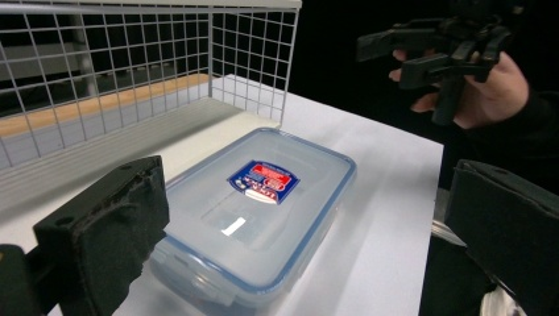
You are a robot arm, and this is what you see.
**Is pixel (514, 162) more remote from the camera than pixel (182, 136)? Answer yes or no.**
No.

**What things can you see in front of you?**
I can see a clear plastic box with a lid, a wire mesh rack, a white table, black gripper jaws and a hand holding a black device.

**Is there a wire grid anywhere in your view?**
Yes, there is a wire grid in view.

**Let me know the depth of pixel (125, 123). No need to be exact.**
42 centimeters.

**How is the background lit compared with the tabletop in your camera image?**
The background is very dark, while the tabletop is brightly lit.

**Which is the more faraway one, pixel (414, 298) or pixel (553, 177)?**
Pixel (553, 177).

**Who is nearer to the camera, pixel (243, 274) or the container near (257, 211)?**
Pixel (243, 274).

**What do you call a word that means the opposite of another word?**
An antonym

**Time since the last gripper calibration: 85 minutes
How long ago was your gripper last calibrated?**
85 minutes ago

